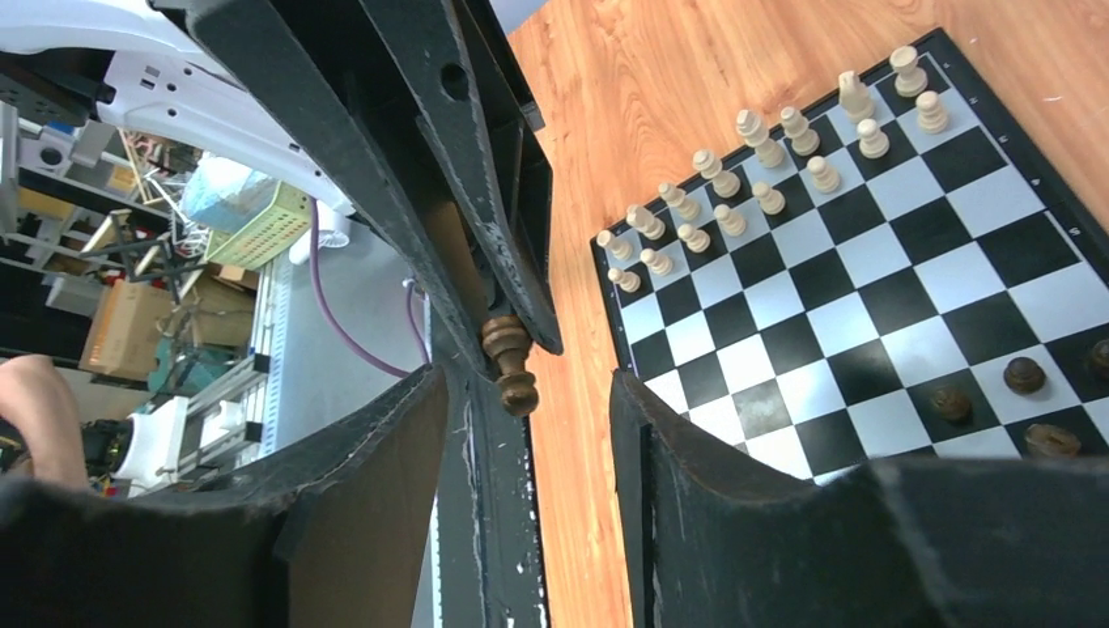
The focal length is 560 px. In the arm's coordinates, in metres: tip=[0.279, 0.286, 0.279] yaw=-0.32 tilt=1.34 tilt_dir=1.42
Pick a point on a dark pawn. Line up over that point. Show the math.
Dark pawn: at (948, 399)
Where the gripper would land: (796, 473)
Offset right in the picture ≈ 0.084 m
Offset up in the picture ≈ 0.028 m
Picture right, in the arm's axes = (cos(yaw), sin(yaw)) = (cos(-0.32), sin(-0.32)) = (0.949, -0.315)
Picture up, in the arm's axes = (-sin(yaw), cos(yaw)) = (0.315, 0.949)
Move = offset right · picture right + offset up · picture up = 0.084 · (0.949, -0.315) + 0.028 · (0.315, 0.949) = (0.089, 0.000) m
Goal = tip + move = (0.279, 0.286) + (0.089, 0.000) = (0.368, 0.286) m
Length of the move = √(0.089² + 0.000²) = 0.089 m
Lined up to begin with (within 0.02 m)? 0.089 ≥ 0.02, so no
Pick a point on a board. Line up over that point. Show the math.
Board: at (918, 275)
Where the gripper would land: (796, 473)
Offset right in the picture ≈ 0.087 m
Offset up in the picture ≈ 0.101 m
Picture right, in the arm's axes = (cos(yaw), sin(yaw)) = (cos(-0.32), sin(-0.32)) = (0.949, -0.315)
Picture up, in the arm's axes = (-sin(yaw), cos(yaw)) = (0.315, 0.949)
Move = offset right · picture right + offset up · picture up = 0.087 · (0.949, -0.315) + 0.101 · (0.315, 0.949) = (0.114, 0.068) m
Goal = tip + move = (0.279, 0.286) + (0.114, 0.068) = (0.393, 0.354) m
Length of the move = √(0.114² + 0.068²) = 0.133 m
Lined up to begin with (within 0.02 m)? 0.133 ≥ 0.02, so no
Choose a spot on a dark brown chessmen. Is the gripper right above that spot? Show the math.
Dark brown chessmen: at (1025, 378)
Where the gripper would land: (796, 473)
Offset right in the picture ≈ 0.116 m
Offset up in the picture ≈ 0.032 m
Picture right, in the arm's axes = (cos(yaw), sin(yaw)) = (cos(-0.32), sin(-0.32)) = (0.949, -0.315)
Picture up, in the arm's axes = (-sin(yaw), cos(yaw)) = (0.315, 0.949)
Move = offset right · picture right + offset up · picture up = 0.116 · (0.949, -0.315) + 0.032 · (0.315, 0.949) = (0.120, -0.006) m
Goal = tip + move = (0.279, 0.286) + (0.120, -0.006) = (0.399, 0.280) m
Length of the move = √(0.120² + (-0.006)²) = 0.120 m
Lined up (within 0.02 m)? 0.120 ≥ 0.02, so no
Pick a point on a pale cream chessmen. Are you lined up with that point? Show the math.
Pale cream chessmen: at (910, 81)
Where the gripper would land: (796, 473)
Offset right in the picture ≈ 0.112 m
Offset up in the picture ≈ 0.222 m
Picture right, in the arm's axes = (cos(yaw), sin(yaw)) = (cos(-0.32), sin(-0.32)) = (0.949, -0.315)
Picture up, in the arm's axes = (-sin(yaw), cos(yaw)) = (0.315, 0.949)
Move = offset right · picture right + offset up · picture up = 0.112 · (0.949, -0.315) + 0.222 · (0.315, 0.949) = (0.176, 0.175) m
Goal = tip + move = (0.279, 0.286) + (0.176, 0.175) = (0.455, 0.461) m
Length of the move = √(0.176² + 0.175²) = 0.248 m
Lined up (within 0.02 m)? 0.248 ≥ 0.02, so no
